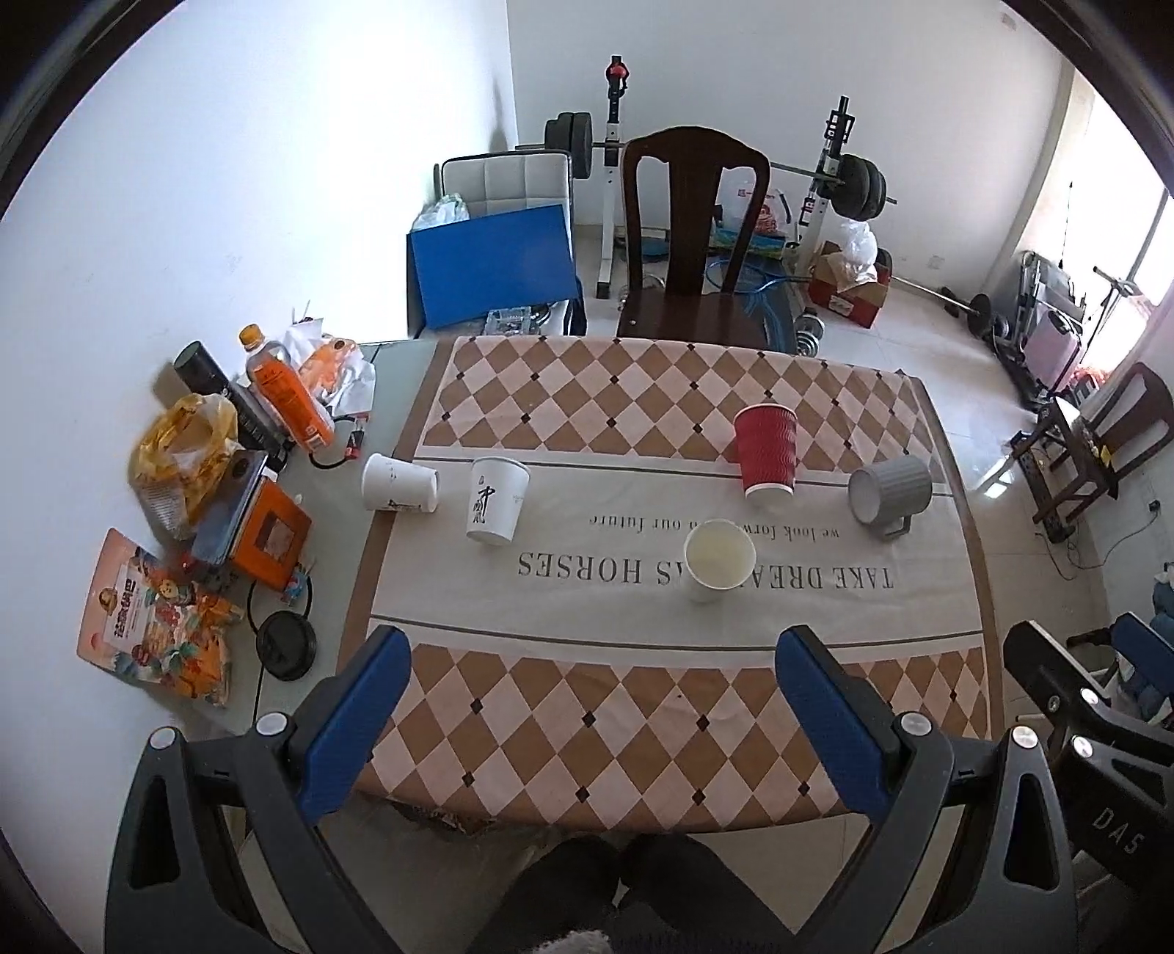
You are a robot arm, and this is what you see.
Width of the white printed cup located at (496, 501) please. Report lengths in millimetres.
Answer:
61 millimetres
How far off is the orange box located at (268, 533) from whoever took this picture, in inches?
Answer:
18.1 inches
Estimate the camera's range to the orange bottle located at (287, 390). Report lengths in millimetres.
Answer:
494 millimetres
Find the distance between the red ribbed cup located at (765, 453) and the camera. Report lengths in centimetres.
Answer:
51.6 centimetres
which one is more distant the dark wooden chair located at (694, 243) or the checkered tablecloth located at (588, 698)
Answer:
The dark wooden chair
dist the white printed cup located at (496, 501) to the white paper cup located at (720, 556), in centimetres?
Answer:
24.9 centimetres
